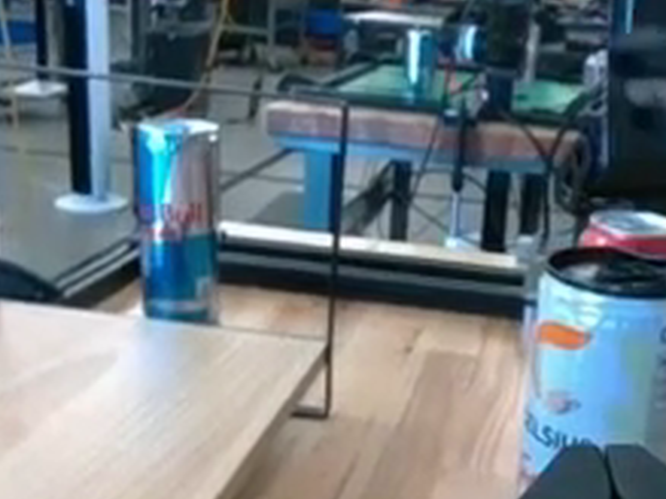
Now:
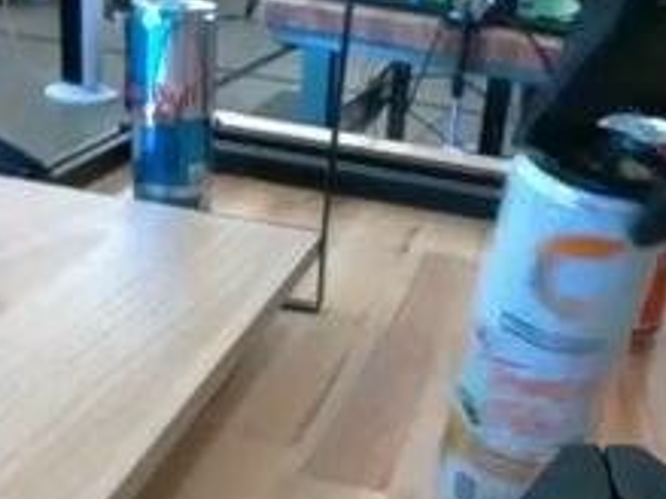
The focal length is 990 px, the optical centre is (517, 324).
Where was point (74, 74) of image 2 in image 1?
[83, 185]
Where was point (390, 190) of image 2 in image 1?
[393, 291]
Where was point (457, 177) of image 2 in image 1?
[458, 276]
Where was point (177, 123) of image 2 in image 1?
[184, 239]
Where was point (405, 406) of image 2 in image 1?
out of view
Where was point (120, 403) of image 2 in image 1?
out of view
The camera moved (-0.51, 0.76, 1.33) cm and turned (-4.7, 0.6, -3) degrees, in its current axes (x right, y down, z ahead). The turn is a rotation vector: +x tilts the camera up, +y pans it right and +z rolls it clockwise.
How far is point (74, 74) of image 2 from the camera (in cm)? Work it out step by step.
Same point in image 1: (83, 185)
Lens distortion: small
Corrected for the turn = (83, 185) rotated by (4.7, -0.6, 3) degrees = (74, 77)
Parallax in y = 77 - 74 = 3 px, too small to triangulate
Depth ≈ 451.5 cm
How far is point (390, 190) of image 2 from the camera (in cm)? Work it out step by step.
Same point in image 1: (393, 291)
Lens distortion: small
Corrected for the turn = (393, 291) rotated by (4.7, -0.6, 3) degrees = (386, 202)
Parallax in y = 202 - 190 = 12 px
Pixels from centre = 202 - 324 = -122 px
Depth = (focal length · move down - pixels from centre · move ahead) / parallax = (990 · 0.76 - (-122) · 1.33) / 12 = (752.4 - (-162.26)) / 12 = 914.66 / 12 = 76.2 cm
